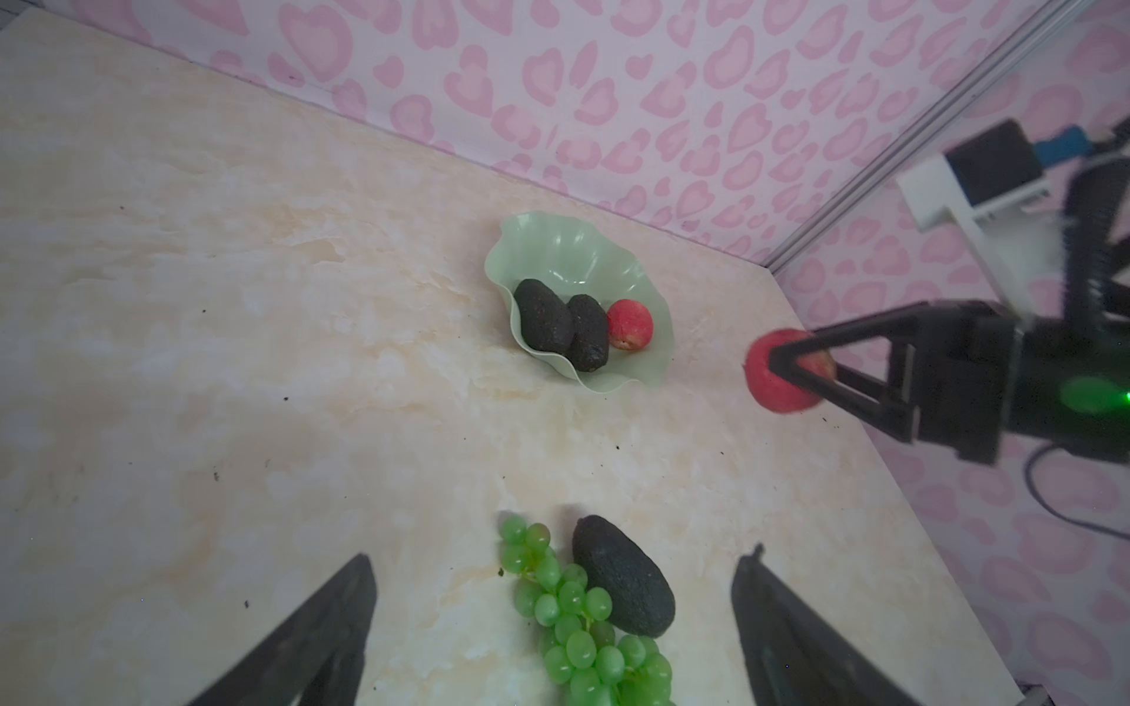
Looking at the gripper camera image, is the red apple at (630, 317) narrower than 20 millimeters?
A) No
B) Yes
A
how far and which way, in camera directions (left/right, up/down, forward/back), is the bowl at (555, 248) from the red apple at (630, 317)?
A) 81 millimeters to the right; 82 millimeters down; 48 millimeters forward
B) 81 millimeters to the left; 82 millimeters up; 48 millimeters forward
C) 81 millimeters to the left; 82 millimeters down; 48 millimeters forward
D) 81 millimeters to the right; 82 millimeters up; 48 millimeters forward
B
